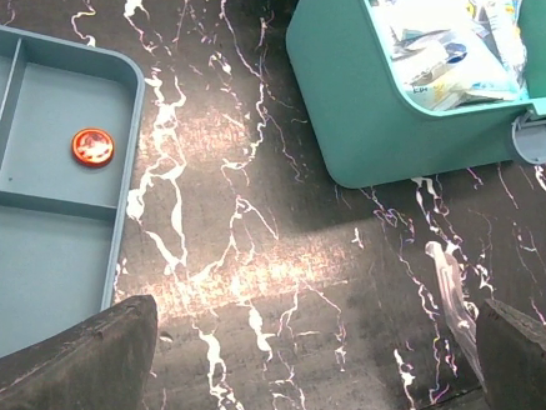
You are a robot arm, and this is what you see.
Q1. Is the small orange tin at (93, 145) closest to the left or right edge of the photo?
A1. left

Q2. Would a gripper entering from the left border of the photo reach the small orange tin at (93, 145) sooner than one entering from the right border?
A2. yes

